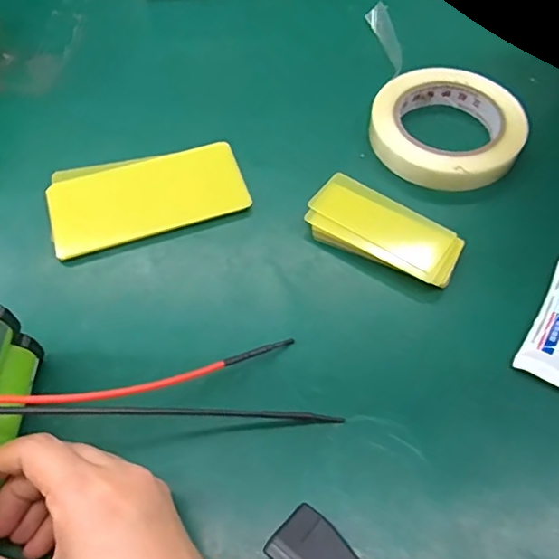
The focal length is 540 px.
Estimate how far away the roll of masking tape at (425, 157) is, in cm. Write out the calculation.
Edge pixels: (368, 129), (529, 129)
True span ~ 12.6 cm
Span in the image = 529 - 368 = 161 px
Distance from the camera = focal length * true span / span in the image = 540 * 12.6 / 161 = 42.3 cm
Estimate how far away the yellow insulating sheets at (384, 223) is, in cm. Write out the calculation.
Edge pixels: (312, 197), (454, 268)
True span ~ 11.0 cm
Span in the image = sqrt((454 - 312)**2 + (268 - 197)**2) = 159 px
Distance from the camera = focal length * true span / span in the image = 540 * 11.0 / 159 = 37.4 cm
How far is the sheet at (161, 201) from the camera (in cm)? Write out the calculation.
Edge pixels: (49, 224), (241, 174)
True span ~ 14.9 cm
Span in the image = sqrt((241 - 49)**2 + (224 - 174)**2) = 198 px
Distance from the camera = focal length * true span / span in the image = 540 * 14.9 / 198 = 40.6 cm
